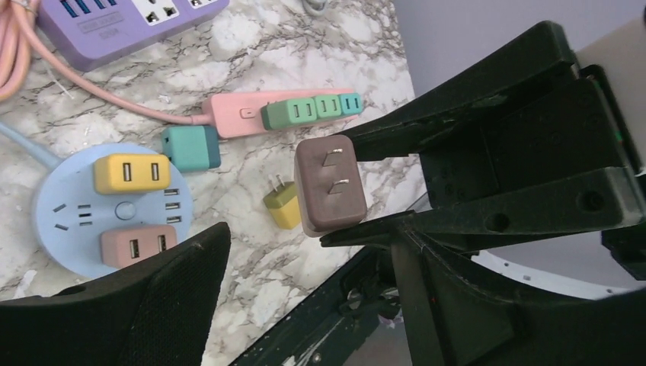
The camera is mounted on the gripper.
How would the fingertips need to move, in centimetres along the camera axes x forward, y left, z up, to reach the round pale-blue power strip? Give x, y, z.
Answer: [8.6, 17.4, 0.0]
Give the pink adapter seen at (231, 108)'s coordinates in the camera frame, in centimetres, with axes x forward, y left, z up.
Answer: [33.4, 9.5, 7.9]
